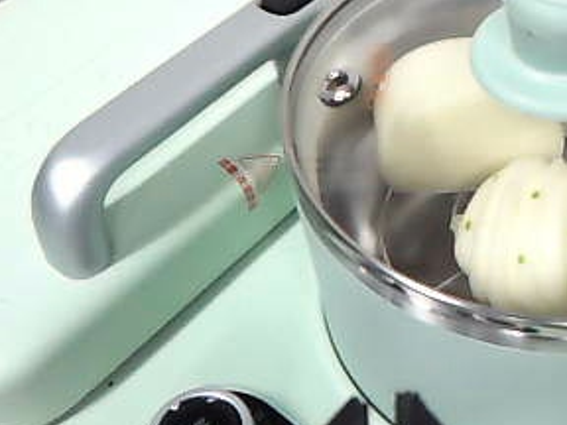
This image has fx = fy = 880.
The depth of the steamer @ (520,394) is 22.4 centimeters.
The scene depth at the point at (142,213) is 30.5 centimeters.
Between the point at (221,185) and the point at (422,357), the one lying at greater depth is the point at (221,185).
In this photo, of the point at (501,256) and the point at (392,239), the more distant one is the point at (392,239).
The distance between the lens and the point at (132,158) is 28.5 centimeters.
In the real scene, the point at (501,256) and the point at (479,288) are separated by 1.3 centimeters, point to point.
The distance between the lens and the point at (479,288) is 25.8 centimeters.
The distance from the point at (422,357) to the steamer @ (520,394) is 2.7 centimeters.
